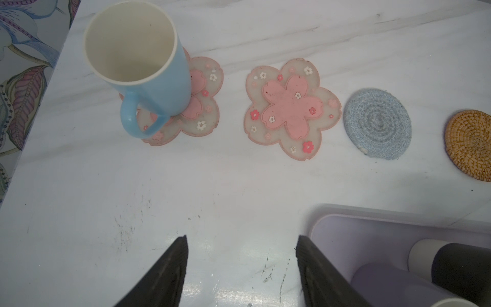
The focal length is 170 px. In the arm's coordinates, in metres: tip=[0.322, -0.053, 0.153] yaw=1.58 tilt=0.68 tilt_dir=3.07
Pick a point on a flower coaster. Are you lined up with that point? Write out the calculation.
Flower coaster: pixel (210, 111)
Going straight down, the gripper lands at: (236, 212)
Error right in the picture ≈ -0.040 m
Error up in the picture ≈ 0.135 m
Picture right, in the arm's axes = (cos(yaw), sin(yaw)) = (cos(1.58), sin(1.58)) = (-0.009, 1.000)
Picture up, in the arm's axes = (-sin(yaw), cos(yaw)) = (-1.000, -0.009)
Move = error right · picture right + error up · picture up = -0.040 · (-0.009, 1.000) + 0.135 · (-1.000, -0.009) = (-0.135, -0.041) m
New position = tip + move = (0.322, -0.053) + (-0.135, -0.041) = (0.187, -0.094) m
Length of the move = √((-0.135)² + (-0.041)²) = 0.141 m
Lined up (within 0.02 m)? 0.141 ≥ 0.02, so no
